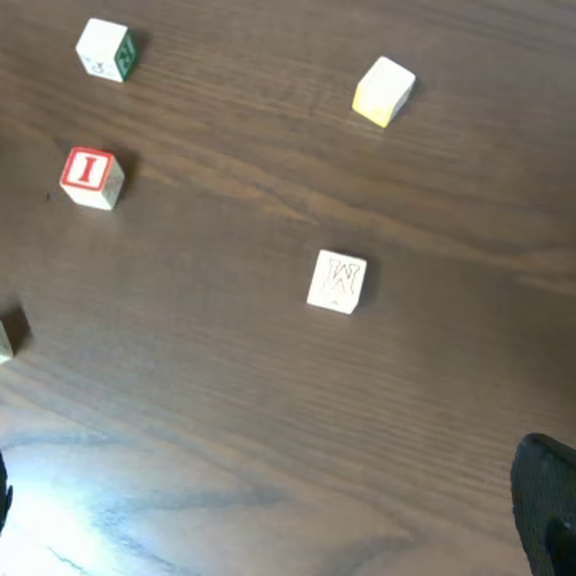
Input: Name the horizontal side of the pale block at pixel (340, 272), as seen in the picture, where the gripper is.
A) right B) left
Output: B
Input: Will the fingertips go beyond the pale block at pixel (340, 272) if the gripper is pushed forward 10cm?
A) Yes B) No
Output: B
